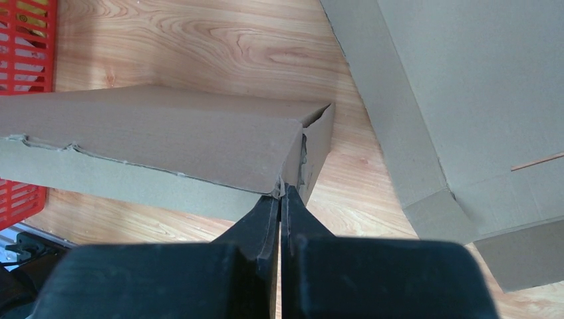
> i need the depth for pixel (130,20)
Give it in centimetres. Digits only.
38.0
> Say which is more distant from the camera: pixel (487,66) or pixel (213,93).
pixel (213,93)
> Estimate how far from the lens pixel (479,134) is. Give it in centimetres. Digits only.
29.5
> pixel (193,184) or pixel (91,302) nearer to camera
pixel (91,302)
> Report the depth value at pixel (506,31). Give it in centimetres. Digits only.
27.3
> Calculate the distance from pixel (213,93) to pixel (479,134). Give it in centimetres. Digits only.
30.6
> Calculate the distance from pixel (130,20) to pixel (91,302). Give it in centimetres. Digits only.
44.2
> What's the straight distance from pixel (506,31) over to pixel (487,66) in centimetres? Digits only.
3.4
